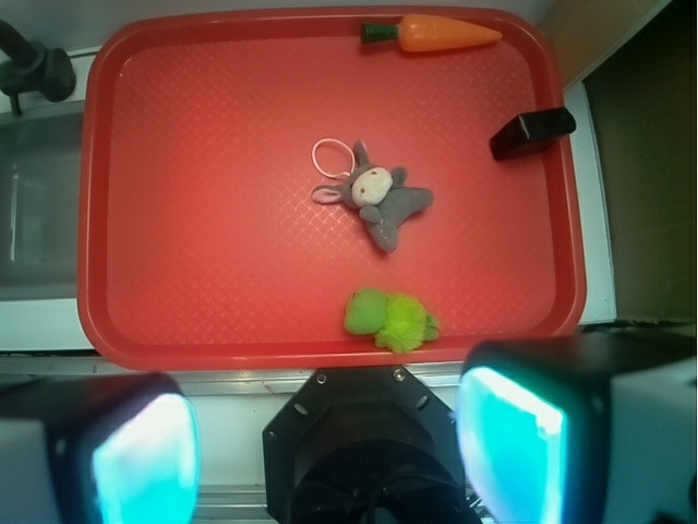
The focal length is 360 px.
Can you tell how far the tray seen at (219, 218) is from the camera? ~30.0 centimetres
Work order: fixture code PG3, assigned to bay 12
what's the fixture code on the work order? The fixture code is PG3.
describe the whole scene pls A red tray holds a toy carrot, a black block, a grey plush animal with a ring and a small fuzzy green toy. Part of a sink and tap shows at the left, and the gripper's two fingers, with bright cyan glowing faces, are at the bottom.
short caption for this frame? Small toys and a black block on a red tray
